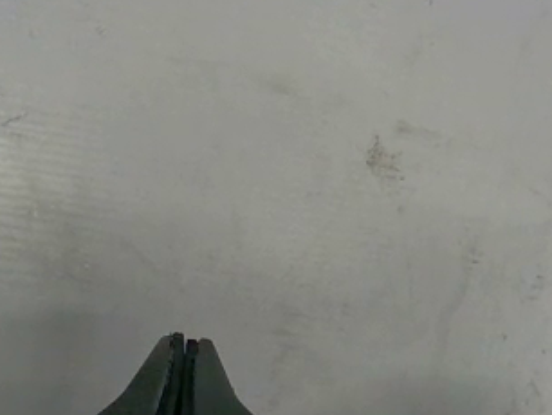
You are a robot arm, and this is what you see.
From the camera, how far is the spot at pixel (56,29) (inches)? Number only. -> 8.6
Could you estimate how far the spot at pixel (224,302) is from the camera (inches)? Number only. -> 9.5
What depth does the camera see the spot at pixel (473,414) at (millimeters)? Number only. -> 292
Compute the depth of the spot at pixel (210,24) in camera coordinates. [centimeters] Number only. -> 24.2
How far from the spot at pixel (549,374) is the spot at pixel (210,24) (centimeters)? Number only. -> 20.6
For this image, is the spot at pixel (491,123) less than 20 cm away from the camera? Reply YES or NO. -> NO
